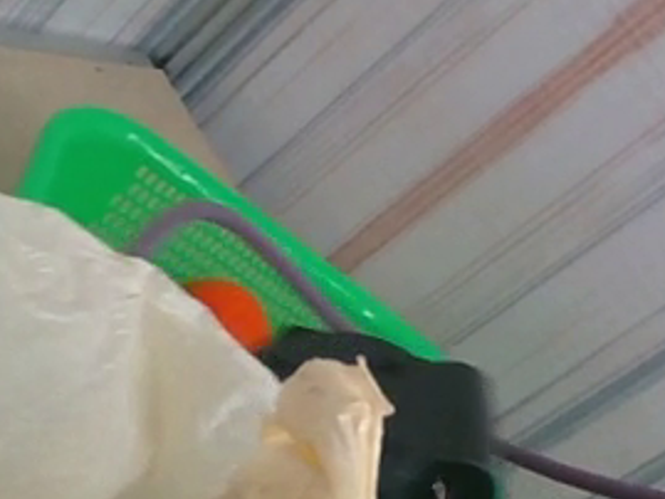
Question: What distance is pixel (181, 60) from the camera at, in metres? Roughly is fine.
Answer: Around 0.91 m

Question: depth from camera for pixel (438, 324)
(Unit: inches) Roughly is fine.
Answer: Around 33 in

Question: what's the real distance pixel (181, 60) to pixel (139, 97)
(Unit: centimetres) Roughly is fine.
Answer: Around 10 cm

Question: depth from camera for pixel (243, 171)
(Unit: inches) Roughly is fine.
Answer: Around 36 in

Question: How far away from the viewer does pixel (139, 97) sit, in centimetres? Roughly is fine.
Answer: Around 83 cm

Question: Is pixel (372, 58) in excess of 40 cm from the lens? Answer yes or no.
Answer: Yes

